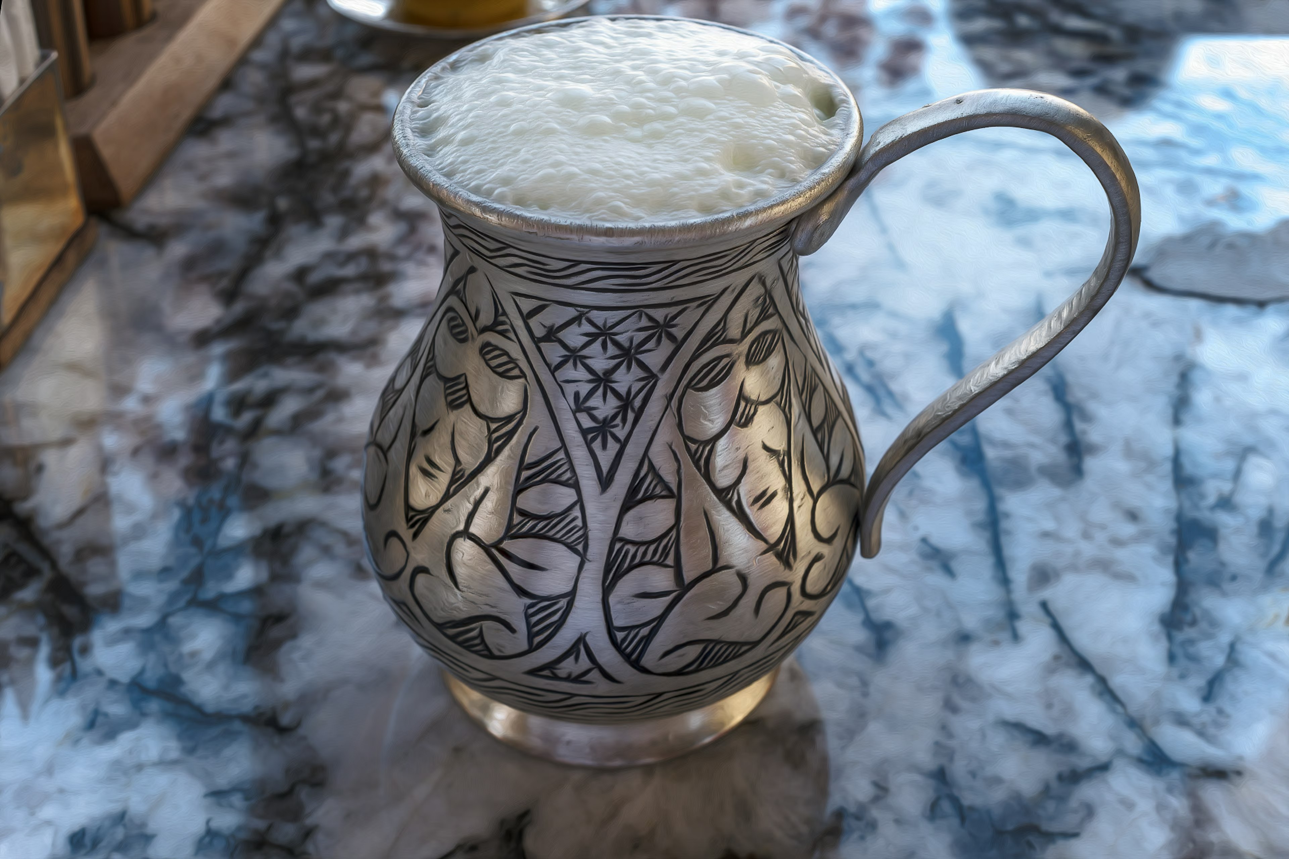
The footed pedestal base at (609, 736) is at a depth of 36.9cm.
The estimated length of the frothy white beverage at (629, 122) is 7.6cm.
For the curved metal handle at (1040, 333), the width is 5.5cm.
